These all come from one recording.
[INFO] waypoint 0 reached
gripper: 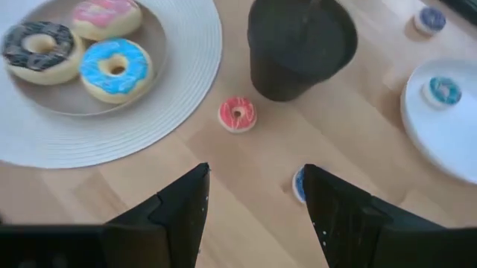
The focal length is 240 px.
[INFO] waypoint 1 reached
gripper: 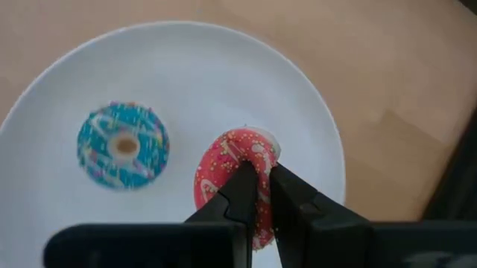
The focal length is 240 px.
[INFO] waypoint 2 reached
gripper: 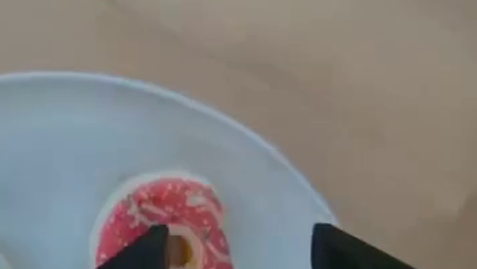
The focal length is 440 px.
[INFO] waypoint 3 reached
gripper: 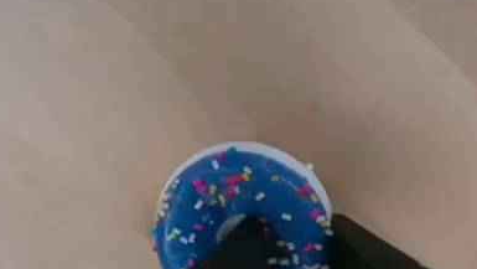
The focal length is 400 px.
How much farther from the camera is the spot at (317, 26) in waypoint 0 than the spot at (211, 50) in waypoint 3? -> 16.4 cm
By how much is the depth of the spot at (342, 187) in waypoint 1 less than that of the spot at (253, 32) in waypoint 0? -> 9.1 cm
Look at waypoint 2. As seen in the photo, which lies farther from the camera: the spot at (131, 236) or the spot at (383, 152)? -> The spot at (383, 152)
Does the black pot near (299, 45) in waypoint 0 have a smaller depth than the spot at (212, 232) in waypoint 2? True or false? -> False
